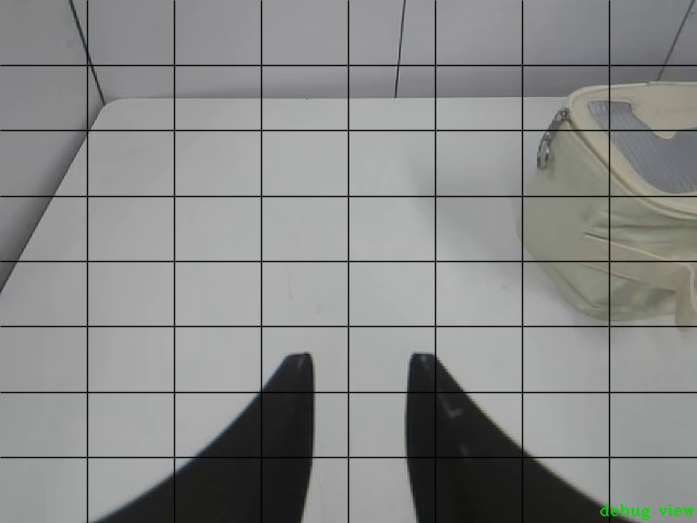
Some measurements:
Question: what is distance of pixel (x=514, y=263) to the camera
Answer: 50.4 centimeters

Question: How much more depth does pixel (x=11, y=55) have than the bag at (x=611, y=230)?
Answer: 12.4 centimeters

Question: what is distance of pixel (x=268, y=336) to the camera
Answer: 44.0 centimeters

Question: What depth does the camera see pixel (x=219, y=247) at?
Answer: 51.4 centimeters

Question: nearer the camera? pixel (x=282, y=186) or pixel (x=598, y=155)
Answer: Pixel (x=598, y=155)

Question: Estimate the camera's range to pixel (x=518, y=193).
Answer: 58.1 centimeters

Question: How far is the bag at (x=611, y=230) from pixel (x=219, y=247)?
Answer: 33.9 centimeters

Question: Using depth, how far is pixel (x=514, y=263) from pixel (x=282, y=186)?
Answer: 25.5 centimeters

